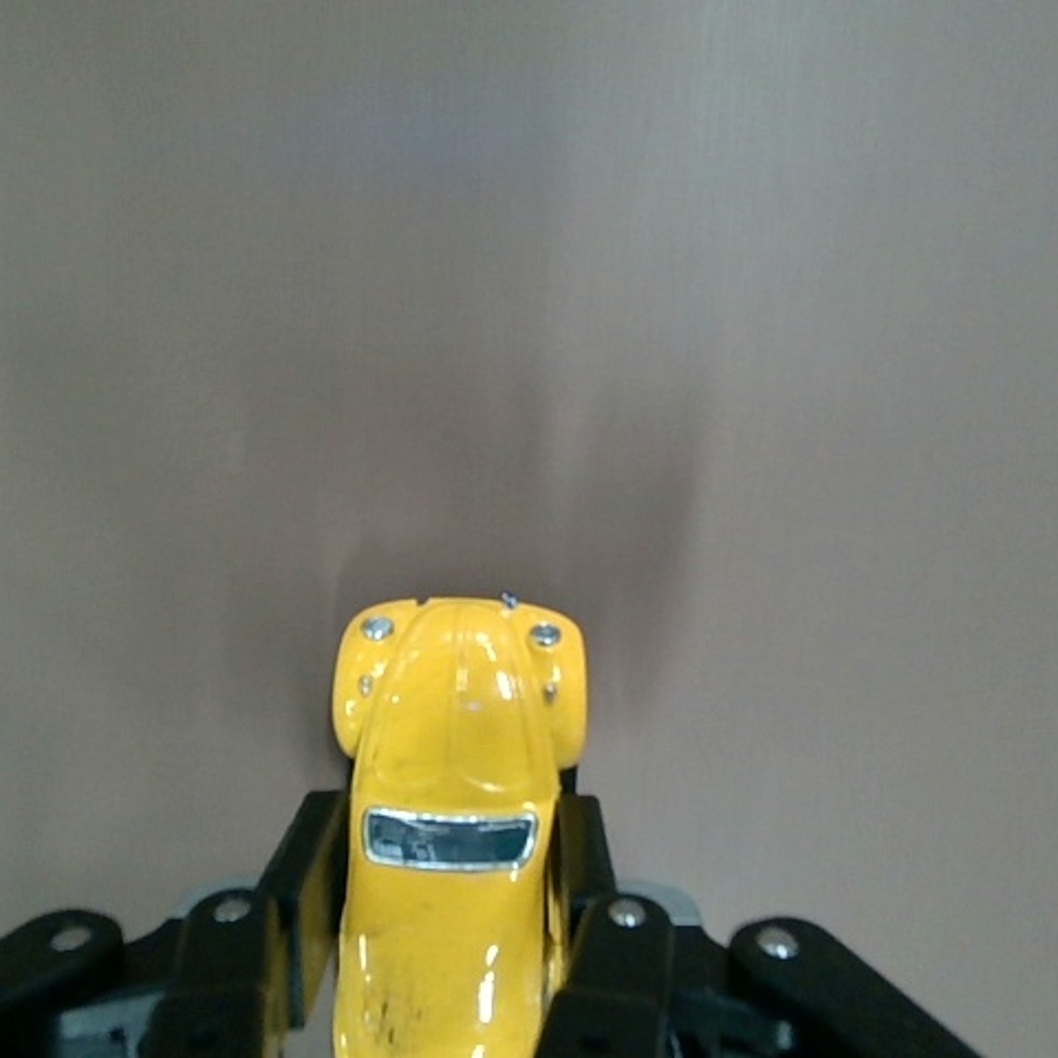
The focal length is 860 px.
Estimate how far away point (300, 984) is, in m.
0.125
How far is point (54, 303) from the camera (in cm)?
16.6
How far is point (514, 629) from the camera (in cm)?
15.0
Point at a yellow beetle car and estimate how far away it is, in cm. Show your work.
Pixel: (459, 693)
Edge pixels: (351, 826), (552, 826)
Apparent size = 552 − 351 = 201 px
Actual size ≈ 3.4 cm
Distance from the camera = focal length × actual size ÷ apparent size = 860 × 3.4 ÷ 201 = 14.5 cm
